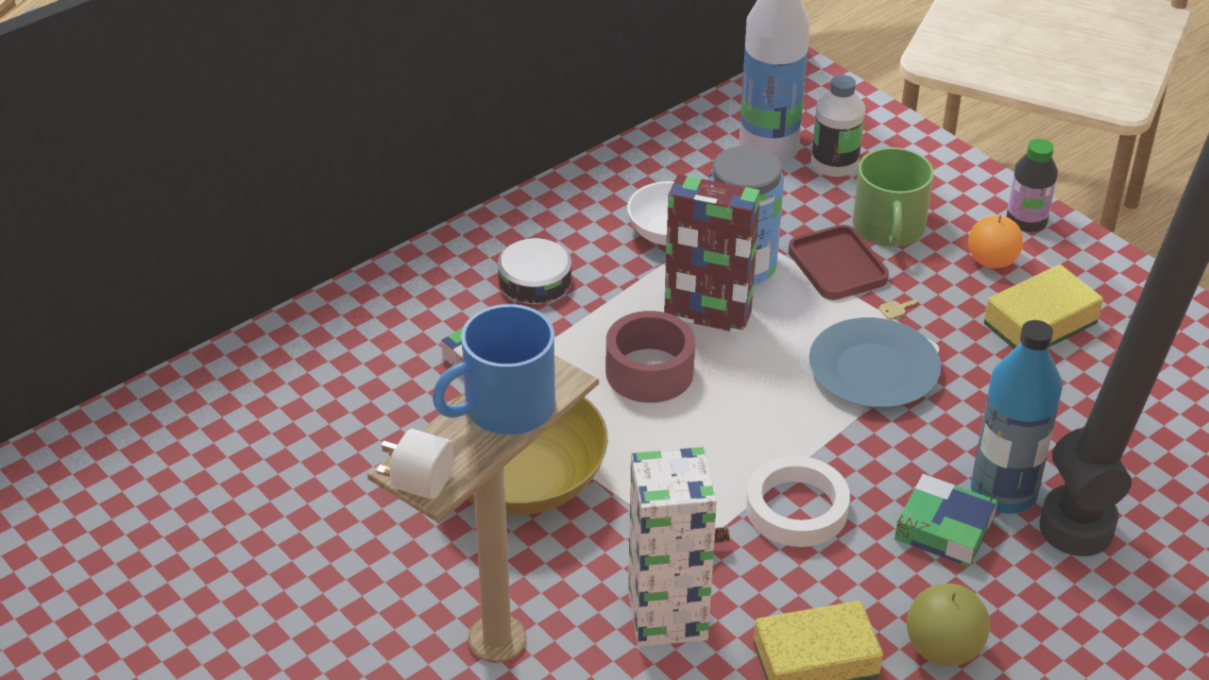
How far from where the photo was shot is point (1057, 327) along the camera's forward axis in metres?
2.16

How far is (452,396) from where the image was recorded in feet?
6.94

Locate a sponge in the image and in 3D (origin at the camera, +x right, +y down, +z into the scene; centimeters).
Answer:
(1045, 303), at (49.6, -4.1, 217.5)

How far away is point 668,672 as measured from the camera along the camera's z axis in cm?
183.8

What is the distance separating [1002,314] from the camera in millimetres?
2168

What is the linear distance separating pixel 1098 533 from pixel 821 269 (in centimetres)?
50.1

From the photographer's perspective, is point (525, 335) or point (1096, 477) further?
point (1096, 477)

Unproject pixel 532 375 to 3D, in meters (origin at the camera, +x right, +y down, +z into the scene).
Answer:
(-0.061, 0.030, 1.620)

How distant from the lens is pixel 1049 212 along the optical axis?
2329 millimetres

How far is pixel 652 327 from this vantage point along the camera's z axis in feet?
7.05

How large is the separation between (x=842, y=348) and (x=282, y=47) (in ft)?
2.30

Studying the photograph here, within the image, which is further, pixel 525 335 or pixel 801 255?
pixel 801 255

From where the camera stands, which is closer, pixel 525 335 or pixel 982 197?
pixel 525 335

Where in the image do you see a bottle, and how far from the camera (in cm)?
(1033, 187), 228.5 cm

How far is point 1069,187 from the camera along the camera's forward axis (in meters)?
3.85

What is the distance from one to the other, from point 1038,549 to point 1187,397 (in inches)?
11.78

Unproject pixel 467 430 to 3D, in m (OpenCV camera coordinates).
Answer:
(-0.118, 0.078, 1.663)

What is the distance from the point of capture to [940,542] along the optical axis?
1934 mm

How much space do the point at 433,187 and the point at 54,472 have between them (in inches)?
23.84
